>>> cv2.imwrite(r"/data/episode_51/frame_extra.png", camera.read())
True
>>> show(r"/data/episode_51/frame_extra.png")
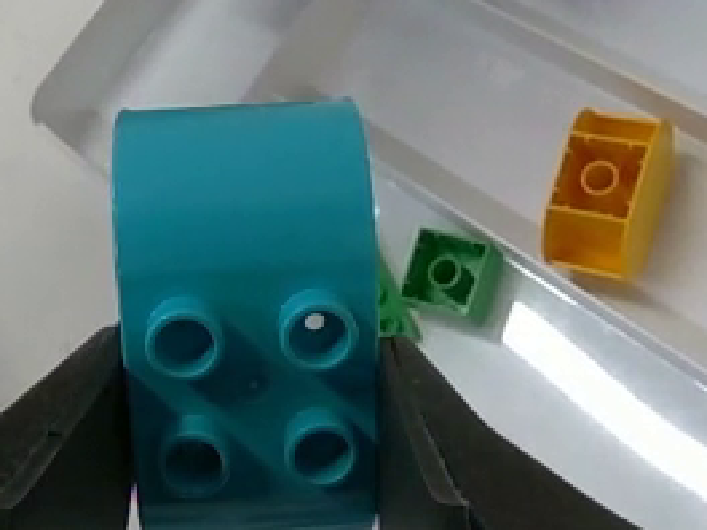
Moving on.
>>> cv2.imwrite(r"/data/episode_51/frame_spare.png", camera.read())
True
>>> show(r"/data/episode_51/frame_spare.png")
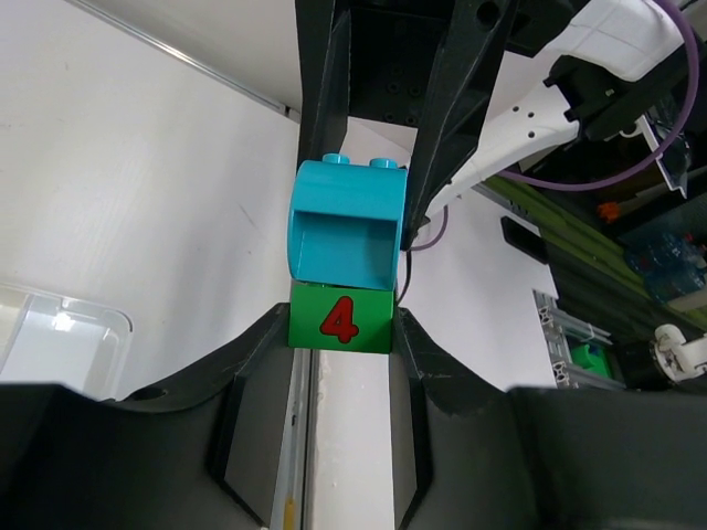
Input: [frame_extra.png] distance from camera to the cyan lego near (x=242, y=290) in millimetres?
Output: 129
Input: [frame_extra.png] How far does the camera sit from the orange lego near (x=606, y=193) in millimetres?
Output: 381
